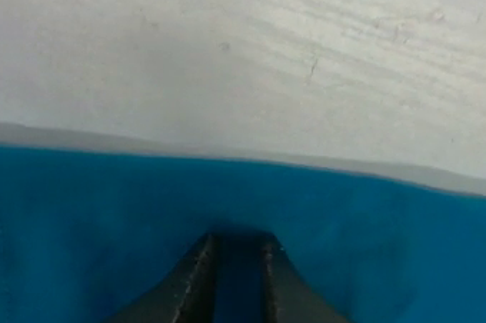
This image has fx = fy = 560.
- Looking at the image, how far left or right of the fingertips is the cloth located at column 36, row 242?
- 0.051 m left
- Please estimate how far the cloth lies ahead of the gripper tips along its pointing axis.
- 0.005 m
